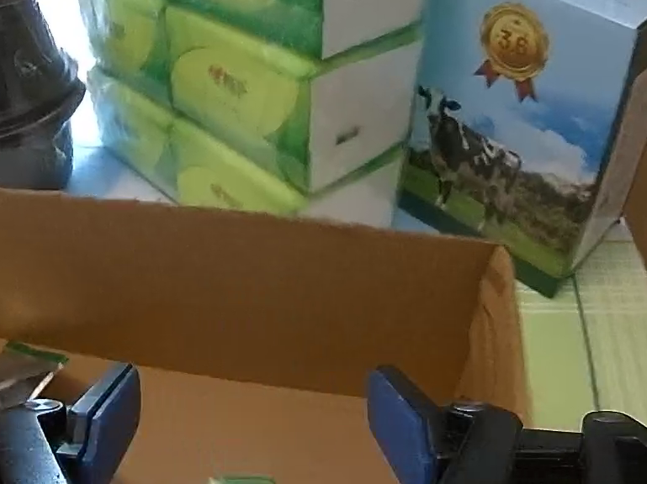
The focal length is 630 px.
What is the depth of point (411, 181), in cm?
45.4
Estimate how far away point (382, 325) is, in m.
0.301
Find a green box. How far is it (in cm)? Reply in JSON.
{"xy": [308, 121], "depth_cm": 32.1}
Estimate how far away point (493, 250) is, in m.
0.259
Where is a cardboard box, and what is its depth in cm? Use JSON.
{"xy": [542, 71], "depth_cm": 32.8}
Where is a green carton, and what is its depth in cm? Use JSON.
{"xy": [126, 18], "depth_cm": 42.0}
